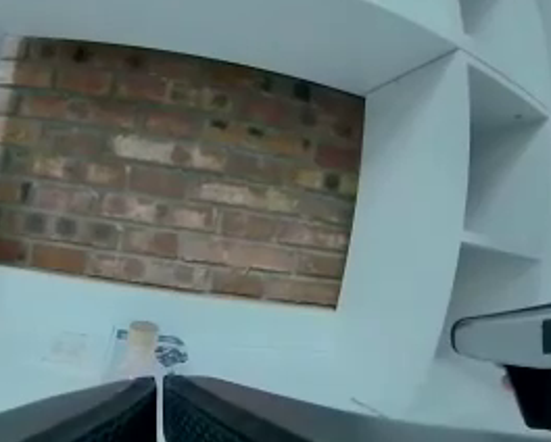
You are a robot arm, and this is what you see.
### When you look at this photo, can you tell me which of the two, the bottle at (142, 336) or the point at (364, 155), is positioned farther away from the camera that took it?
The point at (364, 155), I'd say.

### What's the depth of the point at (203, 230) in this frame? Answer in m.
Somewhere near 0.598 m.

### Estimate how far from the lens the point at (72, 184) is. Answer in m.
It's about 0.492 m away.

### Can you tell if the point at (403, 80) is closer to the camera than the point at (247, 207)? Answer yes or no.
yes

### What depth does the camera see the point at (353, 1) at? Answer in m.
It's roughly 0.363 m from the lens.

